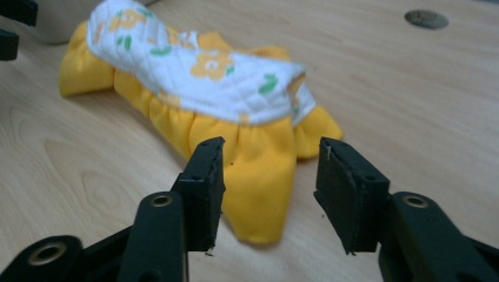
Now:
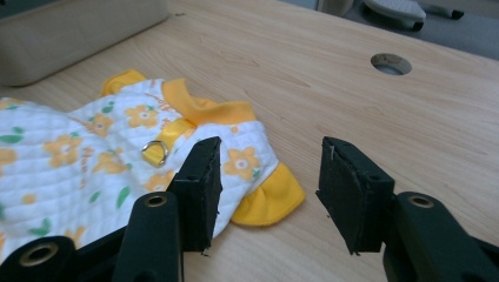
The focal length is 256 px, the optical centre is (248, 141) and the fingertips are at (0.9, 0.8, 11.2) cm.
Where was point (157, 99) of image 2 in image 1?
[193, 48]
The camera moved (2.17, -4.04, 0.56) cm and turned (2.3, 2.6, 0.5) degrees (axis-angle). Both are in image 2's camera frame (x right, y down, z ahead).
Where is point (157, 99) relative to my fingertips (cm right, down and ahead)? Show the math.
In image 1: (193, 48)
Lens distortion: small
Without the rotation = (193, 48) rotated by (-2.3, -2.6, -0.5) degrees = (181, 59)
Disparity in y = 59 - 99 = -40 px
Pixels from centre = 59 - 141 = -82 px
Depth = (focal length * move down - pixels from centre * move ahead) / disparity = (256 * (-4.04) - (-82) * 0.56) / (-40) = (-1034.24 - (-45.92)) / (-40) = -988.32 / (-40) = 24.7 cm
Right of the camera = (x - centre x) * depth / focal length = (157 - 248) * 24.7 / 256 = -8.8 cm
Down from the camera = (y - centre y) * depth / focal length = (99 - 141) * 24.7 / 256 = -4.1 cm
From the fingertips = (right, down, depth) - fingertips = (-8.8, -4.1, 24.7) - (0.9, 0.8, 11.2) = (-9.7, -4.9, 13.5) cm
If I closed now, would that point be between the fingertips? no
